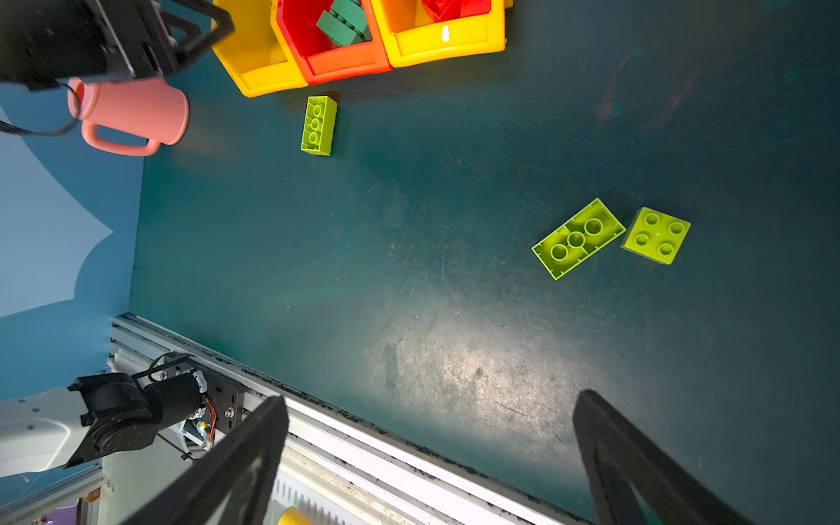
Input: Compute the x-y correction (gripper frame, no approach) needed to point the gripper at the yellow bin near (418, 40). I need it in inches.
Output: 0.2 inches to the left and 5.2 inches up
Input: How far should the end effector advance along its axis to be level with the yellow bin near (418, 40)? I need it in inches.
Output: 11.2 inches
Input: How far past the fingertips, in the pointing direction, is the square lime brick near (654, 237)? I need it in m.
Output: 0.146 meters
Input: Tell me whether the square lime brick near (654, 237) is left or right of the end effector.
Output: right
